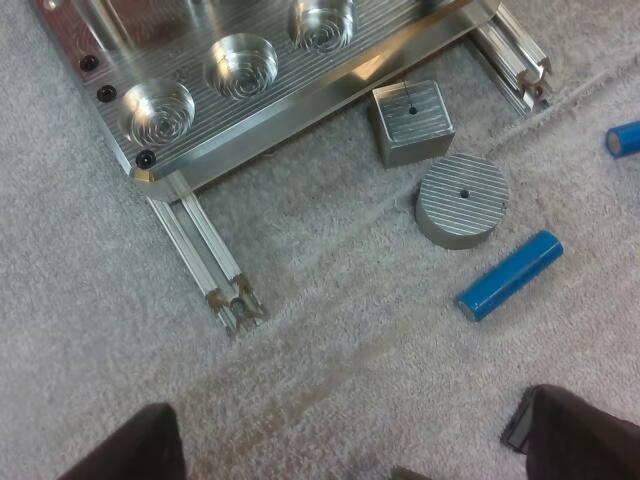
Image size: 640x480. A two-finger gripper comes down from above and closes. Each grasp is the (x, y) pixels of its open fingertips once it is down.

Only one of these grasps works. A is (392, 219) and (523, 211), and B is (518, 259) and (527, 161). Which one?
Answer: A

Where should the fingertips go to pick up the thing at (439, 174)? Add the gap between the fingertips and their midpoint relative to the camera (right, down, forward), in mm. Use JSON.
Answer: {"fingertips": [[402, 183], [513, 233]], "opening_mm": 71, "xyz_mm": [74, -26, 362]}

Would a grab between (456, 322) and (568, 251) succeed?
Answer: Yes

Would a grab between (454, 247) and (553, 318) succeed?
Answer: No

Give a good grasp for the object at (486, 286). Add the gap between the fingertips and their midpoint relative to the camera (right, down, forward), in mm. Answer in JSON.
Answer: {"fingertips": [[456, 333], [553, 222]], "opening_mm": 90, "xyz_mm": [100, 15, 353]}

